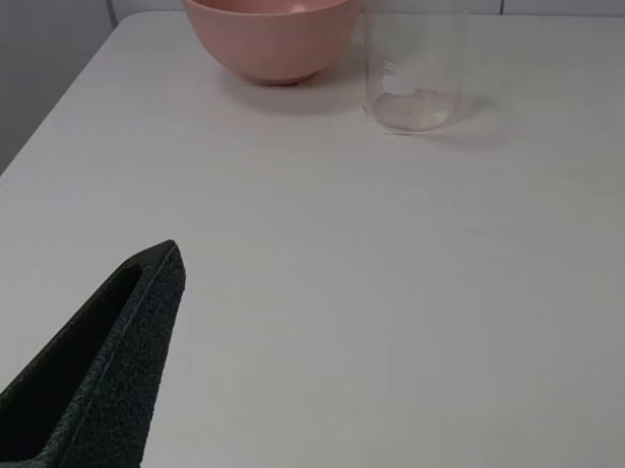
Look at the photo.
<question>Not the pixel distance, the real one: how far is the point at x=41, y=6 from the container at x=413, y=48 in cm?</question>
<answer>46</answer>
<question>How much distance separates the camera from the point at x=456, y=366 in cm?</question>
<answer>32</answer>
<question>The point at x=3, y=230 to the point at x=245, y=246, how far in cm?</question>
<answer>16</answer>
